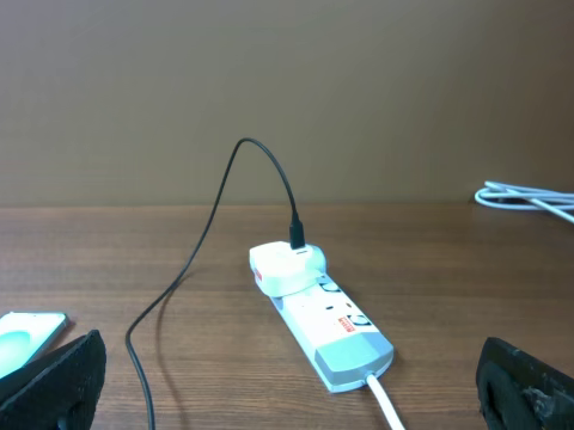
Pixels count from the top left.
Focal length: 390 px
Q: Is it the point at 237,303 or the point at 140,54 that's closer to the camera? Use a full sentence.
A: In the depth comparison of the point at 237,303 and the point at 140,54, the closer one is the point at 237,303.
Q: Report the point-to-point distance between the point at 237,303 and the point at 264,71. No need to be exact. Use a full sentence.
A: Measured point to point, the point at 237,303 and the point at 264,71 are 34 centimeters apart.
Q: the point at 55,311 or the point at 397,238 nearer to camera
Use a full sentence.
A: Out of the point at 55,311 and the point at 397,238, closest to the camera is the point at 55,311.
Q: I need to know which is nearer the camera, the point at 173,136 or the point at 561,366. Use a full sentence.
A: Of the point at 173,136 and the point at 561,366, the camera is closer to the point at 561,366.
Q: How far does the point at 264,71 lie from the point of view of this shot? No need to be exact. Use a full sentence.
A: In camera coordinates, the point at 264,71 has a depth of 56 centimeters.
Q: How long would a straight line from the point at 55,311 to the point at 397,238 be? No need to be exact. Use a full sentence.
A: The direct distance between the point at 55,311 and the point at 397,238 works out to 42 centimeters.
